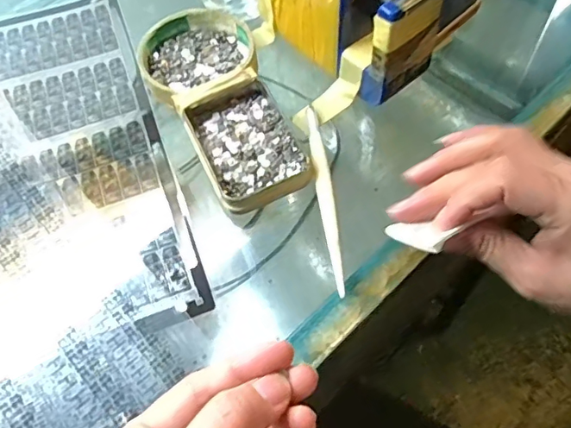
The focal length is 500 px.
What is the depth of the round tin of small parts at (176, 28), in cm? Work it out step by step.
Opposite edges: (141, 76), (250, 30)
Physical span across the line of sight ≈ 8.6 cm
Span in the image = √((250 − 141)² + (76 − 30)²) = 118 px
Distance = focal length × physical span / span in the image = 500 × 8.6 / 118 = 36.4 cm
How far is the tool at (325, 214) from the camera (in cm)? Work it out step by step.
Opposite edges: (312, 108), (341, 298)
Physical span across the line of sight ≈ 11.8 cm
Span in the image = √((341 − 312)² + (298 − 108)²) = 192 px
Distance = focal length × physical span / span in the image = 500 × 11.8 / 192 = 30.7 cm
